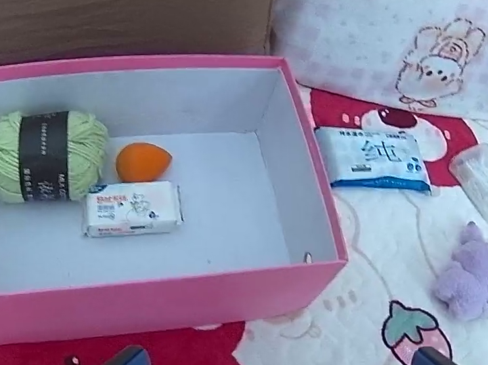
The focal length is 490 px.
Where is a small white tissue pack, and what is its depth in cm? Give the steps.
Position in the image: (132, 210)
Endpoints: (85, 212), (180, 205)
Apparent span = √((180 − 85)² + (212 − 205)²) = 95 px
True span ≈ 8.4 cm
Depth = focal length × true span / apparent span = 490 × 8.4 / 95 = 43.3 cm
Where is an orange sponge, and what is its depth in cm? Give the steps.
Position in the image: (142, 162)
Endpoints: (115, 162), (171, 162)
Apparent span = 171 − 115 = 56 px
True span ≈ 5.1 cm
Depth = focal length × true span / apparent span = 490 × 5.1 / 56 = 44.6 cm
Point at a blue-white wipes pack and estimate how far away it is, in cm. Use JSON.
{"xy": [378, 158], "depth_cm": 50.9}
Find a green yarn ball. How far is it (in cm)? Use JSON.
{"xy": [42, 155], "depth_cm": 36.5}
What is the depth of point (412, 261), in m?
0.48
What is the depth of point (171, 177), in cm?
45.9
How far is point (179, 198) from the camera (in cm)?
43.7
